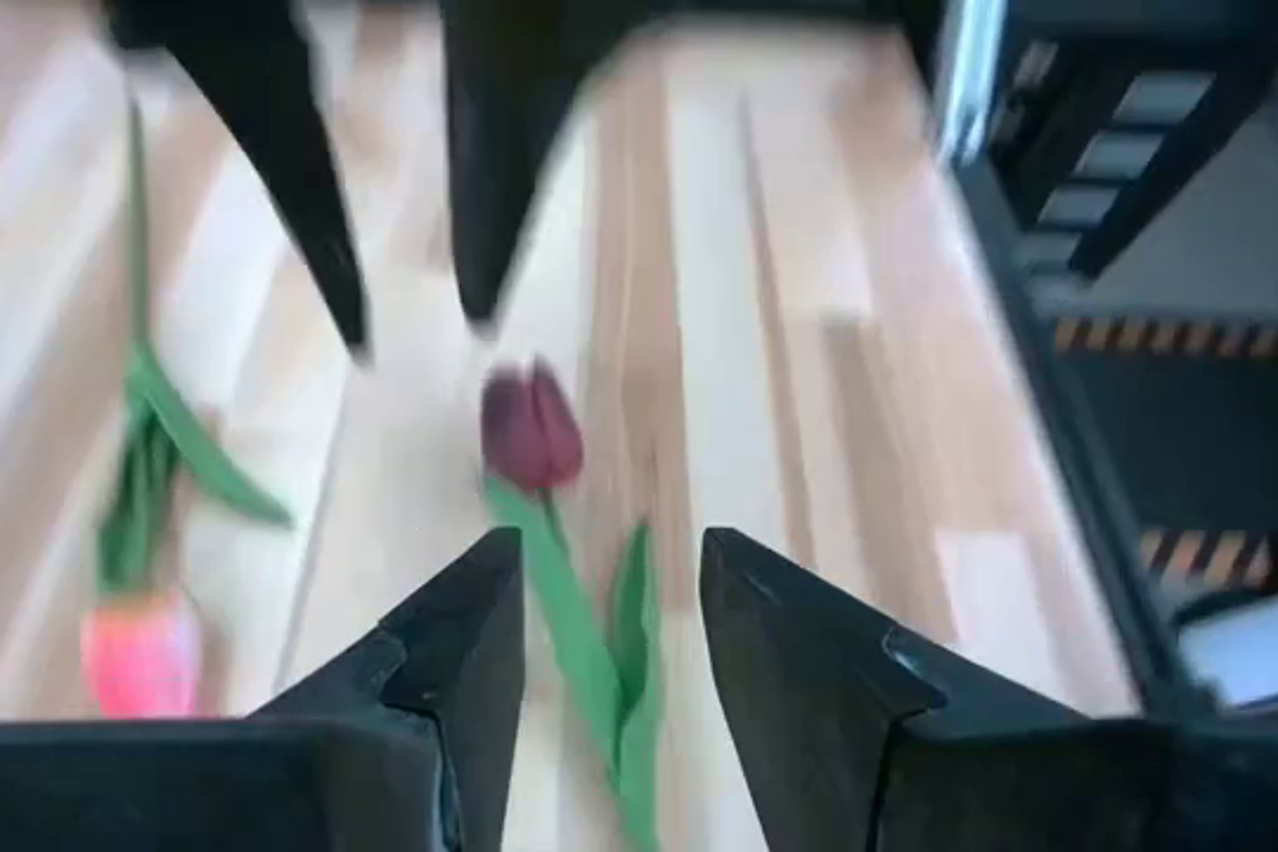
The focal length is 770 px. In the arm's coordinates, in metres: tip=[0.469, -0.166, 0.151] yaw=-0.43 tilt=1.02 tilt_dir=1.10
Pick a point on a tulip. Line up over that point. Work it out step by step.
Tulip: pixel (533, 427)
Where the gripper would land: (545, 804)
Gap right in the image ≈ -0.008 m
Gap up in the image ≈ 0.105 m
Image right, in the arm's axes = (cos(yaw), sin(yaw)) = (cos(-0.43), sin(-0.43)) = (0.909, -0.417)
Image up, in the arm's axes = (-sin(yaw), cos(yaw)) = (0.417, 0.909)
Move = gap right * image right + gap up * image up = -0.008 * (0.909, -0.417) + 0.105 * (0.417, 0.909) = (0.037, 0.099) m
Target = tip + move = (0.469, -0.166) + (0.037, 0.099) = (0.506, -0.067) m
Distance to move = sqrt(0.037^2 + 0.099^2) = 0.106 m
Already lined up (within 0.02 m)? 0.106 >= 0.02, so no
